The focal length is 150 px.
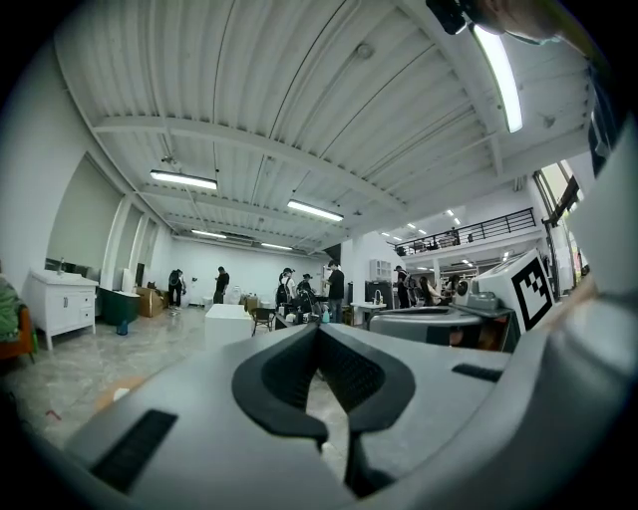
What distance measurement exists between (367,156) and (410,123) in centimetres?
72.3

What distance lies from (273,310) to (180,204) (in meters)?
3.604

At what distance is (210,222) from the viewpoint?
4147 mm

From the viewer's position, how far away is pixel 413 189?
2400 mm

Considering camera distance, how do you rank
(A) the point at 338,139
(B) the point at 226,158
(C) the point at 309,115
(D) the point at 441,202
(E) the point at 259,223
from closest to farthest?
1. (C) the point at 309,115
2. (A) the point at 338,139
3. (B) the point at 226,158
4. (D) the point at 441,202
5. (E) the point at 259,223

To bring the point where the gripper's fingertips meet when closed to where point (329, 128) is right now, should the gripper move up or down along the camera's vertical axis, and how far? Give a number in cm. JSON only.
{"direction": "up", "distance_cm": 148.0}

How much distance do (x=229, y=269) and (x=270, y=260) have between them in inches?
57.71

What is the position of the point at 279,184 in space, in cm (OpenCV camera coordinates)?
(-69.3, -121.1, 255.6)

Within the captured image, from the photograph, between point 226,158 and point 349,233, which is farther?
point 349,233

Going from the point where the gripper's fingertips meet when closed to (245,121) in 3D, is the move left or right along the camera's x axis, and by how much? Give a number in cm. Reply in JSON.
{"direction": "left", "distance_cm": 84.0}

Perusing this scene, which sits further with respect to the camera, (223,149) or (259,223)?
(259,223)

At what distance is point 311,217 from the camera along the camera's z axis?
391.3cm

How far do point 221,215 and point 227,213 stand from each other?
11.70 inches

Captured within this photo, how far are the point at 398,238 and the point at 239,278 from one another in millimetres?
5874

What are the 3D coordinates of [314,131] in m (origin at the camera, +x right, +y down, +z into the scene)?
(-0.039, -1.422, 1.511)

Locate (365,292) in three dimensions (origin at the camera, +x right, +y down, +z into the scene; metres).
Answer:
(1.262, 1.096, 3.813)

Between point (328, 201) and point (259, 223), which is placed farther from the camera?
point (259, 223)

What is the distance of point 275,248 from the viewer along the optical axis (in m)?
5.292

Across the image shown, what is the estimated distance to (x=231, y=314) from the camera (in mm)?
2354

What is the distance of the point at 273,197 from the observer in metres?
2.987

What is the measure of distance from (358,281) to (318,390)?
289.3 cm

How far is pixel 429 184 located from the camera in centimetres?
217.8

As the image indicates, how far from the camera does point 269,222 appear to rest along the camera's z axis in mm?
4218

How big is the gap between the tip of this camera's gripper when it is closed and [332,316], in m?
3.430

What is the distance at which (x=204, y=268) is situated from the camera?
4435mm

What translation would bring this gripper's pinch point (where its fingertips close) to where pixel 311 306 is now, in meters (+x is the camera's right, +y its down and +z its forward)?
(-0.086, 0.630, 1.682)

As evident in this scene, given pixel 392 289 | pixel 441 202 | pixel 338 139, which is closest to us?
pixel 338 139
